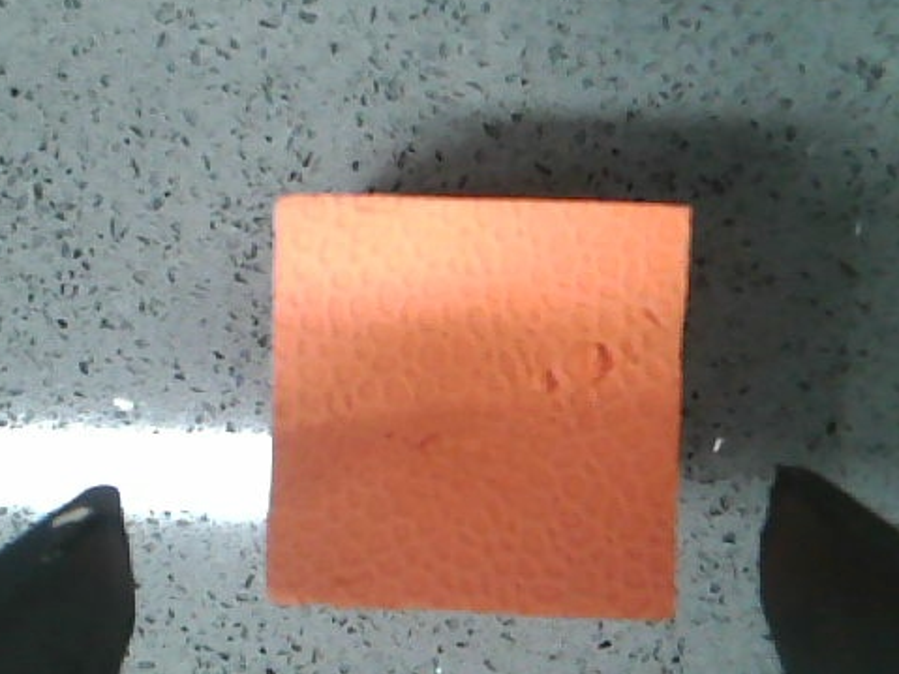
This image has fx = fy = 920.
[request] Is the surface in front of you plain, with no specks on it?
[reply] No, the grey surface is covered in dark specks.
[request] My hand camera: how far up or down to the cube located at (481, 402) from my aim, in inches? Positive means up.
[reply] 0.4
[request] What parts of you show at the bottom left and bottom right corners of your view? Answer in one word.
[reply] Fingers
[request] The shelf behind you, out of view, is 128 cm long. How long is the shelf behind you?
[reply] 128 cm
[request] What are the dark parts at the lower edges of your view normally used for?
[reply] Gripping and holding objects
